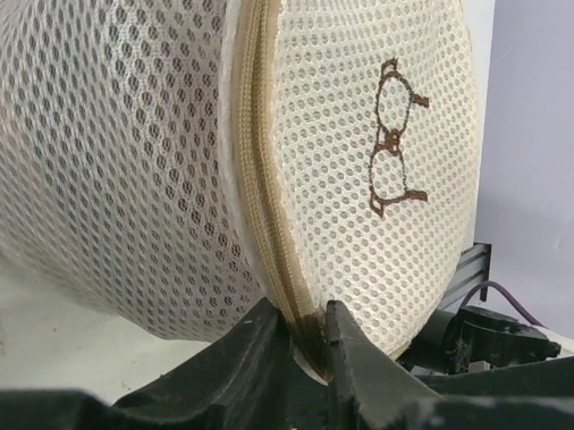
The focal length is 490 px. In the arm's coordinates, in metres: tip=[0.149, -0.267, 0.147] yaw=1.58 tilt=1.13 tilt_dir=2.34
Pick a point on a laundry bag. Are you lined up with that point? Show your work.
Laundry bag: pixel (211, 126)
Where the gripper would land if lowered vertically: (61, 253)
Offset right in the picture ≈ -0.018 m, after correcting for the viewing angle (in raw pixels, the point is right of the landing spot)
Offset up in the picture ≈ 0.053 m
Picture right, in the arm's axes = (cos(yaw), sin(yaw)) = (cos(1.58), sin(1.58)) = (-0.009, 1.000)
Picture up, in the arm's axes = (-sin(yaw), cos(yaw)) = (-1.000, -0.009)
Move = offset right * picture right + offset up * picture up = -0.018 * (-0.009, 1.000) + 0.053 * (-1.000, -0.009) = (-0.053, -0.018) m
Target = tip + move = (0.149, -0.267) + (-0.053, -0.018) = (0.096, -0.285) m
Distance to move = sqrt((-0.053)^2 + (-0.018)^2) = 0.056 m
Lined up (within 0.02 m)? 0.056 >= 0.02, so no
